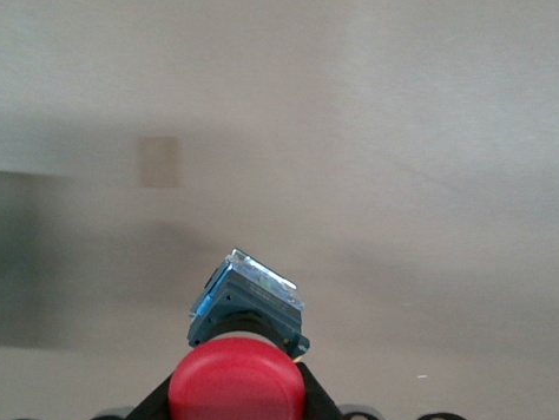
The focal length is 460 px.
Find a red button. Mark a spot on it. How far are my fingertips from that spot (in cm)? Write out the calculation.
Where the fingertips would meet: pixel (243, 384), depth: about 16.4 cm
Red button: pixel (236, 389), depth: about 12.0 cm
Ahead = object depth - fingertip depth = 12.0 - 16.4 = -4.4 cm
Right of the fingertips: about 0.1 cm
Down from the fingertips: about -1.5 cm
Total distance = sqrt(ahead^2 + right^2 + down^2) = sqrt((-4.4)^2 + 0.1^2 + (-1.5)^2) = 4.6 cm
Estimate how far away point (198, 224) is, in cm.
26.9
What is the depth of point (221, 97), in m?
0.255
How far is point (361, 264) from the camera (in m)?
0.273
